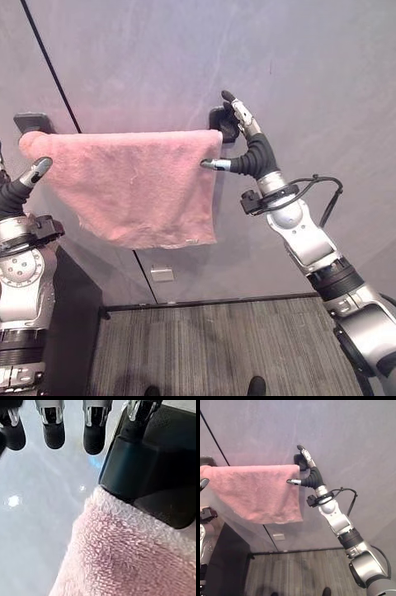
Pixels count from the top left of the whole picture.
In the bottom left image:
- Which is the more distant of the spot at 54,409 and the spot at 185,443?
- The spot at 185,443.
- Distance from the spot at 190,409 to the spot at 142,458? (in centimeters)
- 5.0 cm.
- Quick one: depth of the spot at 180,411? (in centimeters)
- 20.8 cm.
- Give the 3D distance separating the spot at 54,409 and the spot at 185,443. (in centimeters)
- 9.6 cm.
